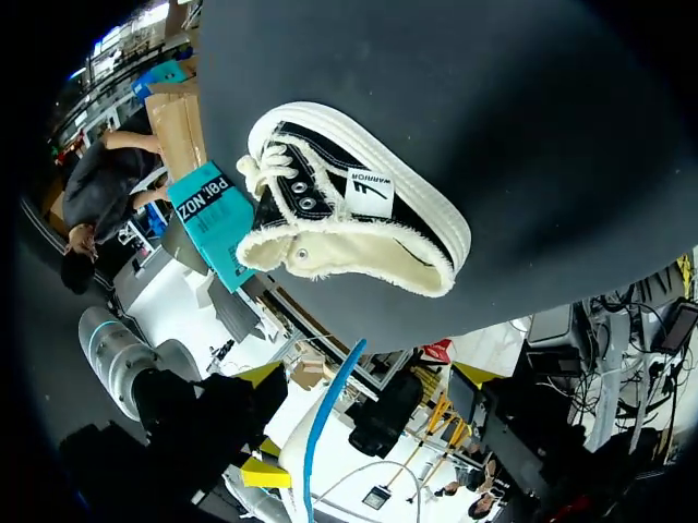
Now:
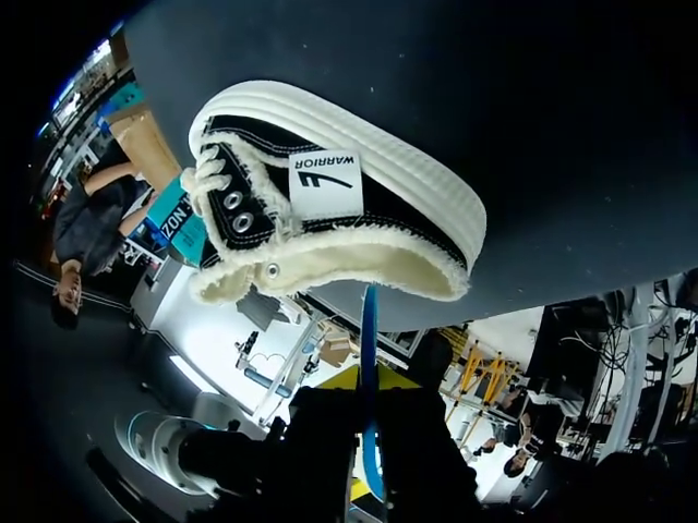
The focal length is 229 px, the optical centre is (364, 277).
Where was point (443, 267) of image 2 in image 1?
[437, 263]
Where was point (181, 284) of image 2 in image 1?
[167, 277]
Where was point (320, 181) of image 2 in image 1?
[367, 190]
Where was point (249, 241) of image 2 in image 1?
[312, 215]
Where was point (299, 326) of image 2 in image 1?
[274, 345]
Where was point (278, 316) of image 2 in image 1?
[255, 331]
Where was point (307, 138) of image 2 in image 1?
[359, 160]
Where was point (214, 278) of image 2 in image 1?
[275, 235]
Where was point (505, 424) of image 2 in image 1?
[469, 468]
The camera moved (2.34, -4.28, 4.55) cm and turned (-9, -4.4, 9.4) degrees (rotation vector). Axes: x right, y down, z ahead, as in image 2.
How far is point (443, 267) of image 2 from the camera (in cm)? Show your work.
Same point in image 1: (437, 263)
Lens distortion: small
Corrected for the turn = (437, 263) rotated by (9, 4.4, -9.4) degrees = (453, 211)
Shift in y = 211 − 267 = -56 px
Pixels from centre = 211 − 277 = -66 px
Depth = (focal length × move down − pixels from centre × move ahead) ÷ shift = (229 × (-4.28) − (-66) × 4.55) ÷ (-56) = (-980.12 − (-300.3)) ÷ (-56) = -679.82 ÷ (-56) = 12.1 cm
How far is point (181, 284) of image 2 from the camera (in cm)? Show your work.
Same point in image 1: (167, 277)
Lens distortion: too large to triangulate
Estimated depth ≈ 297.0 cm
